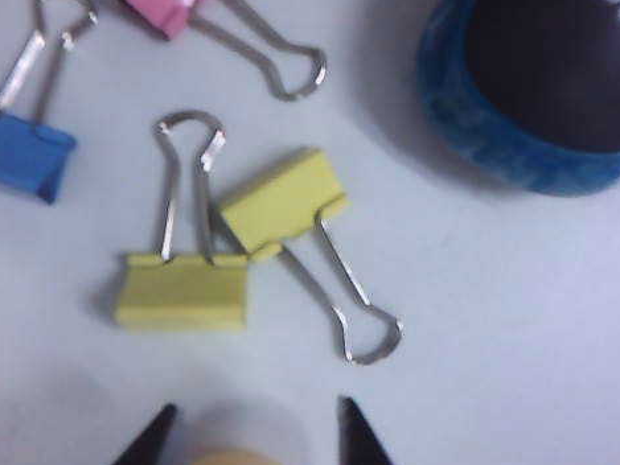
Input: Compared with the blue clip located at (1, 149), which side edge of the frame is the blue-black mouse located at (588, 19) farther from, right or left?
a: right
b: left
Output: b
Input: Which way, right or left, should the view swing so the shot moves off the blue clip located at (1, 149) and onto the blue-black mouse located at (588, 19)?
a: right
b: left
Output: a
